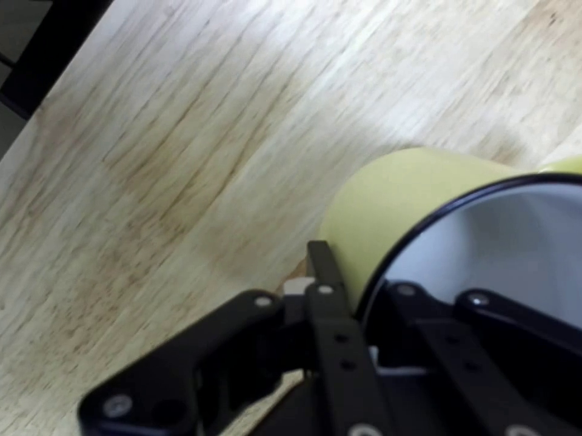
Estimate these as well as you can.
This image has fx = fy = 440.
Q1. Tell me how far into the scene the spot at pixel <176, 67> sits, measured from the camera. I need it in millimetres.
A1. 193 millimetres

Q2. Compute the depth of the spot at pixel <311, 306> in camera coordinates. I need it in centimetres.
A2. 12 centimetres

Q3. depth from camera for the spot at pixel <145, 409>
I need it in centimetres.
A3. 8 centimetres

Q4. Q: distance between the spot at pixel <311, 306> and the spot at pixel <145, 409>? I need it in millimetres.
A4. 52 millimetres

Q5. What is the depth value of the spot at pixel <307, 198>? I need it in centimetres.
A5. 21 centimetres

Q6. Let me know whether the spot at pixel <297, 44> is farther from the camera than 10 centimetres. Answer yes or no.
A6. Yes

